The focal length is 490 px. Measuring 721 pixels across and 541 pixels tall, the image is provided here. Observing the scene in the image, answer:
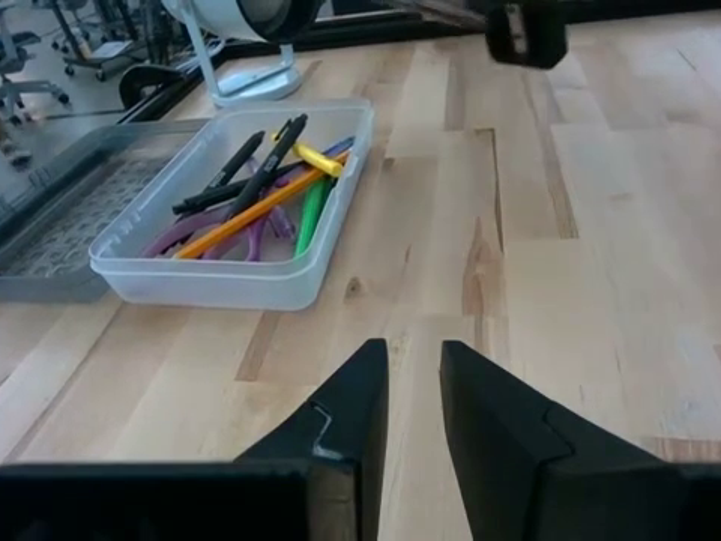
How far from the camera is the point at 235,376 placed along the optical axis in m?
0.242

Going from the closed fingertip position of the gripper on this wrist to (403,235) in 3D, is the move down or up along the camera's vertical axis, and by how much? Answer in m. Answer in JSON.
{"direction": "up", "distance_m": 0.042}

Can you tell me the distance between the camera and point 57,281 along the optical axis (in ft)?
0.977

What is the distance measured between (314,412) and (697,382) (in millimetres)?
198

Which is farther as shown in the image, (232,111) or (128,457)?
(232,111)

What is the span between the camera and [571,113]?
401mm

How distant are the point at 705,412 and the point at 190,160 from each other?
0.346 m

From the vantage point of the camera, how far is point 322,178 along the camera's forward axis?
342 millimetres

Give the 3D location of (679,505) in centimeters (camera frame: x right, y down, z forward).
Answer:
(2.4, 1.8, 3.5)

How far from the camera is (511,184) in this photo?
33.5 centimetres

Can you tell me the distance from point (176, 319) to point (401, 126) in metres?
0.258

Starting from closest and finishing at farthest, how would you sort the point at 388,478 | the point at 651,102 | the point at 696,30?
the point at 388,478
the point at 651,102
the point at 696,30

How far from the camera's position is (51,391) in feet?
0.829

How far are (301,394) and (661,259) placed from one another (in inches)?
7.97

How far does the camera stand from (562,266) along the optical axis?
26.5 centimetres

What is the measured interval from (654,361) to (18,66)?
3867 millimetres

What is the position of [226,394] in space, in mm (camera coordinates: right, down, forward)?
(-65, 60, 234)

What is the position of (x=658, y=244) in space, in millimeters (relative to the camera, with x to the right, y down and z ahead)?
(166, -15, 267)

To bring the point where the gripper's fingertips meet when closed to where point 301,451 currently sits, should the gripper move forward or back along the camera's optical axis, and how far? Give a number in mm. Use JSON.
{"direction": "back", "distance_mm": 49}

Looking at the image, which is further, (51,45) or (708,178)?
(51,45)

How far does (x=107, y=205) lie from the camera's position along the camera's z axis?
0.393 meters

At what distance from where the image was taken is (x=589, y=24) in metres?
0.561

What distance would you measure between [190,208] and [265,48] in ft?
1.449

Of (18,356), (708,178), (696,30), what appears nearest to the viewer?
(18,356)

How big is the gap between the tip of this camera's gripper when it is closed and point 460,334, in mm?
136

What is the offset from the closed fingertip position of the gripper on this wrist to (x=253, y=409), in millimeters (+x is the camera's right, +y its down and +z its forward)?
(-62, 44, 116)

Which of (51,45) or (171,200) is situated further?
(51,45)
